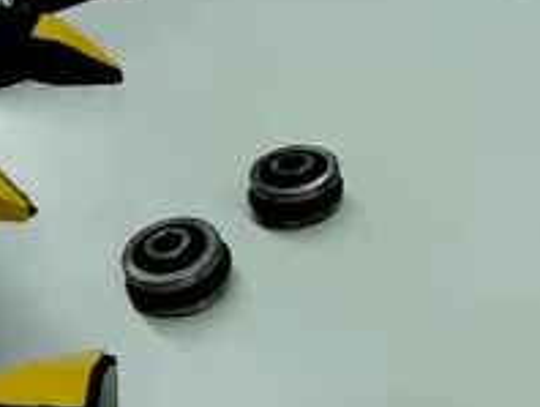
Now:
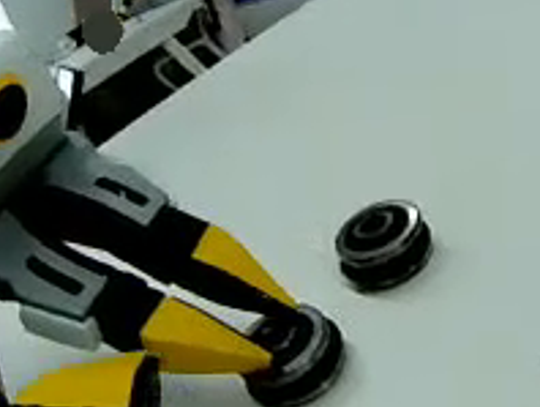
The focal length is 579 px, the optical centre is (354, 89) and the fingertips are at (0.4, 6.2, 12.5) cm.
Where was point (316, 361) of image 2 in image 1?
[200, 278]
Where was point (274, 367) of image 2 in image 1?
[160, 272]
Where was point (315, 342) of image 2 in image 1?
[204, 260]
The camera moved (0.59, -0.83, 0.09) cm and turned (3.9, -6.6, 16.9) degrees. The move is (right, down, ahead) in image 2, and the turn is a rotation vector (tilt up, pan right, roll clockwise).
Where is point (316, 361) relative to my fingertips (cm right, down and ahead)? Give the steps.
In image 1: (200, 278)
Lens distortion: too large to triangulate
Depth by eye ≈ 19.9 cm
Right of the camera ≈ -1.4 cm
Down from the camera ≈ 10.2 cm
Offset = (right, down, depth) − fingertips = (-1.4, 10.2, 19.9) − (0.4, 6.2, 12.5) = (-1.8, 4.0, 7.4) cm
If I closed now, would that point be between the fingertips? no
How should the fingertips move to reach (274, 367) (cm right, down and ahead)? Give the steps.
In image 1: (160, 272)
Lens distortion: too large to triangulate
Depth by eye ≈ 19.8 cm
Right of the camera ≈ -3.0 cm
Down from the camera ≈ 10.4 cm
Offset = (right, down, depth) − fingertips = (-3.0, 10.4, 19.8) − (0.4, 6.2, 12.5) = (-3.4, 4.2, 7.3) cm
If I closed now, would that point be between the fingertips? no
